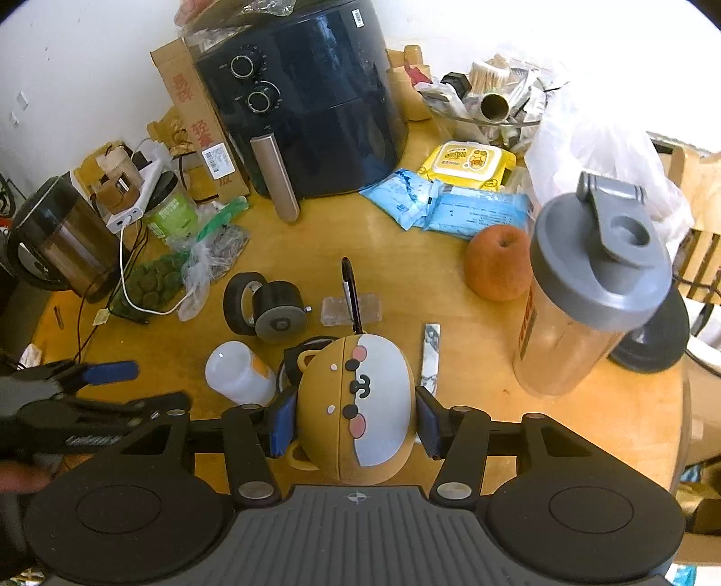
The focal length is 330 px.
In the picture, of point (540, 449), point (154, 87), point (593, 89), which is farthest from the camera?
point (154, 87)

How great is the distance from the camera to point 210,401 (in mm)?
363

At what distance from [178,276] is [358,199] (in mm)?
303

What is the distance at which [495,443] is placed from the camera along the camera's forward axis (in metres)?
0.09

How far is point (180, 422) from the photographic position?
0.263 feet

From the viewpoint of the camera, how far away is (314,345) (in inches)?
12.96

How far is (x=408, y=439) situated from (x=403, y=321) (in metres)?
0.24

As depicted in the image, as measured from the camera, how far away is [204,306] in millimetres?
451

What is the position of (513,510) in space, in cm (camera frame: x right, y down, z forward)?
(2.8, 3.5, 4.8)

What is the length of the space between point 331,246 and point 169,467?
40.6cm

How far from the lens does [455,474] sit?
6.2cm

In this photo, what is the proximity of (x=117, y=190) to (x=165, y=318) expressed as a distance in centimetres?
21.4

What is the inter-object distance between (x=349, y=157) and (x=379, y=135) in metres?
0.05

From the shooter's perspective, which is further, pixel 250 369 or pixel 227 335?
pixel 227 335

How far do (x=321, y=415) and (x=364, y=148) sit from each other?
16.35 inches

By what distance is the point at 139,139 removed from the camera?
862 millimetres

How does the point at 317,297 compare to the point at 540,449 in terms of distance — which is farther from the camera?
the point at 317,297

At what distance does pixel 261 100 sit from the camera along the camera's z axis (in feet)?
1.15

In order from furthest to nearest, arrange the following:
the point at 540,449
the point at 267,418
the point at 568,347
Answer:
the point at 568,347
the point at 267,418
the point at 540,449

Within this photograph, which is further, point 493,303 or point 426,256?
point 426,256

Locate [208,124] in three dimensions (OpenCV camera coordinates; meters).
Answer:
(-0.235, -0.300, 0.439)

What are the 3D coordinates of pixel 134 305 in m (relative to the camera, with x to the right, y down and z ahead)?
(-0.349, -0.012, 0.451)

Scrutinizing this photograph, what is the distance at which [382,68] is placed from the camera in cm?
39.3
